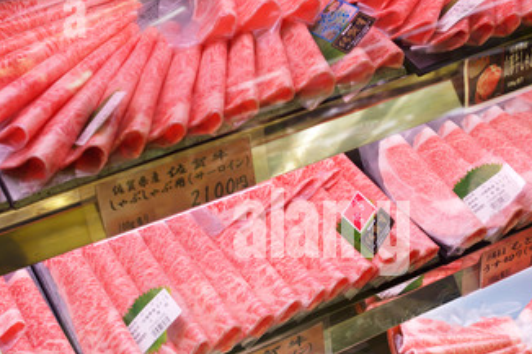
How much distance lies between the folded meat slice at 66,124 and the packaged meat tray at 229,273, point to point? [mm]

approx. 312 millimeters

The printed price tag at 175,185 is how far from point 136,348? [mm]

approx. 192 millimeters

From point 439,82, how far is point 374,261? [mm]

approx. 229 millimeters

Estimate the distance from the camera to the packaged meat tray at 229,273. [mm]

approx. 1274 millimeters

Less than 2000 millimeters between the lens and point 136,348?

yep

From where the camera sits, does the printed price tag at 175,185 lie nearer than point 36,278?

yep

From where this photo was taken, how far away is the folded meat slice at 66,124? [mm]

approx. 1024 millimeters

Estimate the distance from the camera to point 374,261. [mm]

approx. 1281 millimeters

